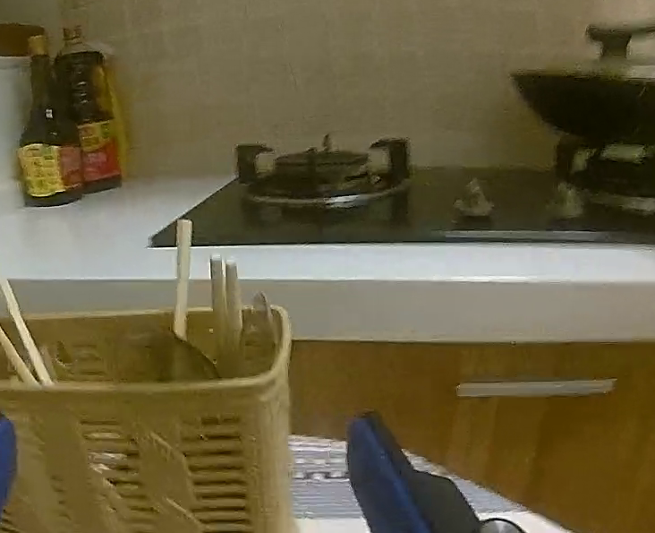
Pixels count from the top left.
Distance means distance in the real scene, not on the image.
spatial distance pixel (x=634, y=87) to pixel (x=219, y=170): 717 millimeters.
dist pixel (x=477, y=294) to pixel (x=80, y=444): 292 millimeters.
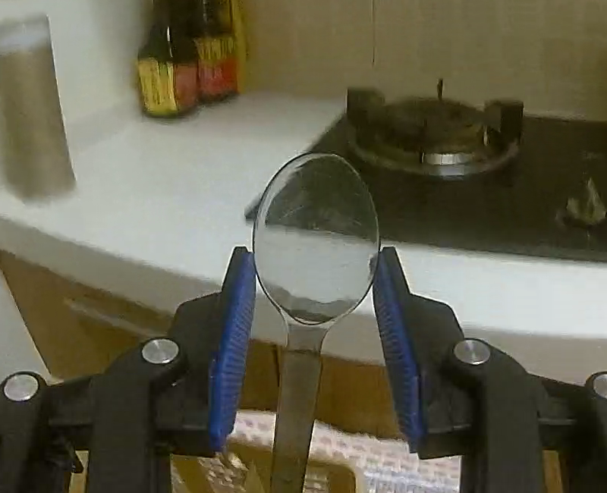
spatial distance pixel (x=437, y=401) to pixel (x=467, y=145): 488 millimeters.
dist pixel (x=575, y=346) to pixel (x=5, y=303): 644 millimeters.
